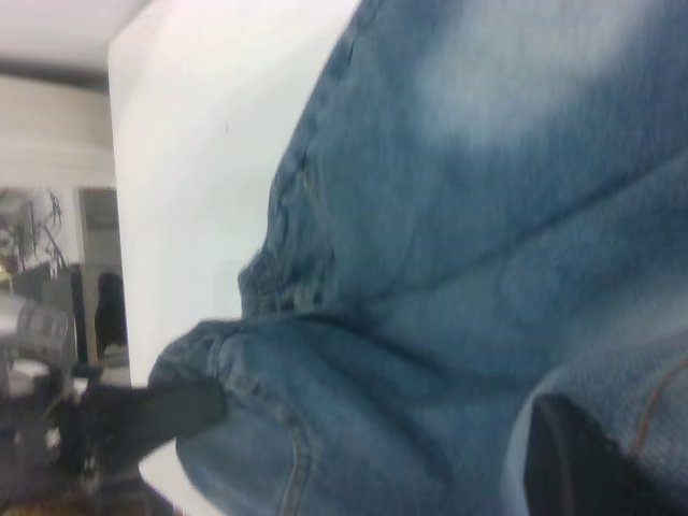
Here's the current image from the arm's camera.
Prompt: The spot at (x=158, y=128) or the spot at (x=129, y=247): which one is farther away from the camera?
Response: spot at (x=129, y=247)

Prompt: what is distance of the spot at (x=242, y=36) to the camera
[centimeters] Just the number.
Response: 60.0

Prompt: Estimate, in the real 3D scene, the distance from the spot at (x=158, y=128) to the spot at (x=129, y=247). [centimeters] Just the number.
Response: 20.3

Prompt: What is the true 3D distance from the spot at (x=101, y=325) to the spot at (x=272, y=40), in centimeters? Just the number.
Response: 127.1

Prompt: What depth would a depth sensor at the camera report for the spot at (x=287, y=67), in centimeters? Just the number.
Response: 54.0

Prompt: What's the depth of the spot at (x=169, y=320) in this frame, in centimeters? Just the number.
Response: 80.1

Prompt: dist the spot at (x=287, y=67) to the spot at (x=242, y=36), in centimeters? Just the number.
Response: 8.8

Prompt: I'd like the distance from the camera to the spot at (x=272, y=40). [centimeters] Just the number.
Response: 55.8

